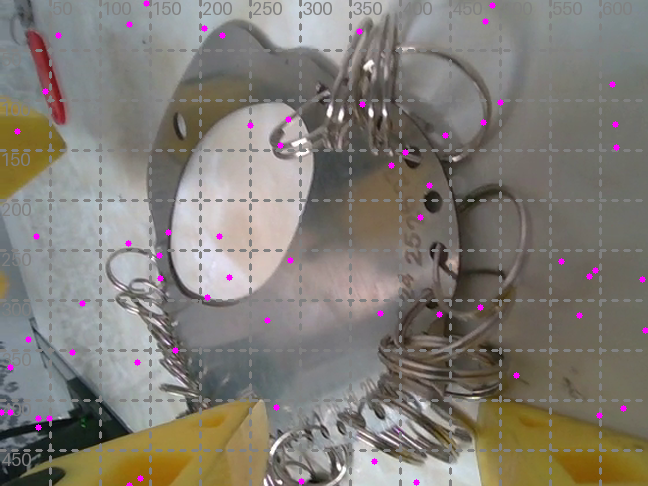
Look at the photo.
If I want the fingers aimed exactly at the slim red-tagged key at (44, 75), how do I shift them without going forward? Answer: The offset is 7 in left and 2 in up.
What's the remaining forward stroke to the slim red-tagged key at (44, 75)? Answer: 8 in more.
